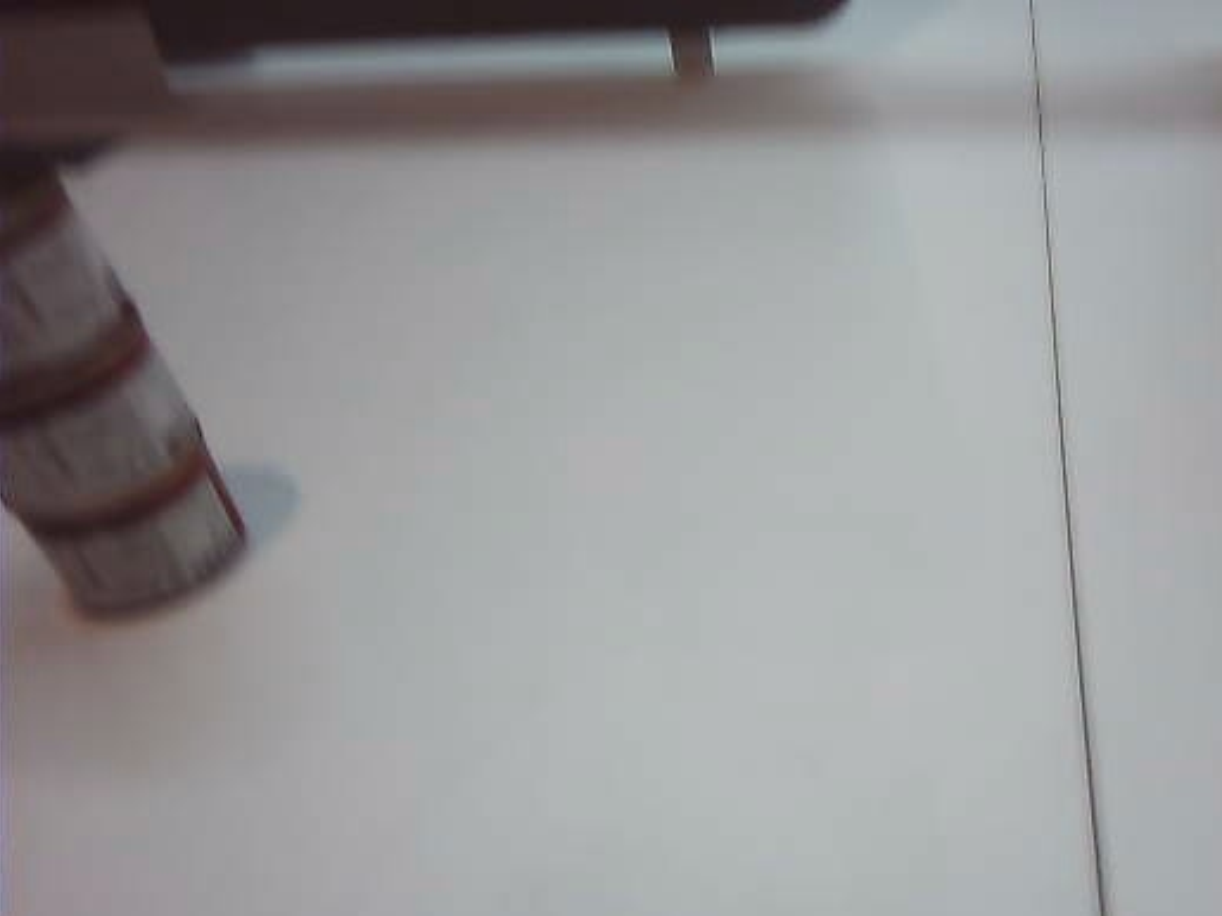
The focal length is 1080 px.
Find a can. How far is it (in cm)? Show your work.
Position in the image: (58, 290)
Opposite edges: (60, 183), (60, 361)
Size in pixels = 361 − 183 = 178 px
Real size ≈ 4.3 cm
Distance from the camera = focal length × real size / size in pixels = 1080 × 4.3 / 178 = 26.1 cm
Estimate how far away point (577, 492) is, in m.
0.342
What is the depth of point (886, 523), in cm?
31.9
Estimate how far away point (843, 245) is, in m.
0.461
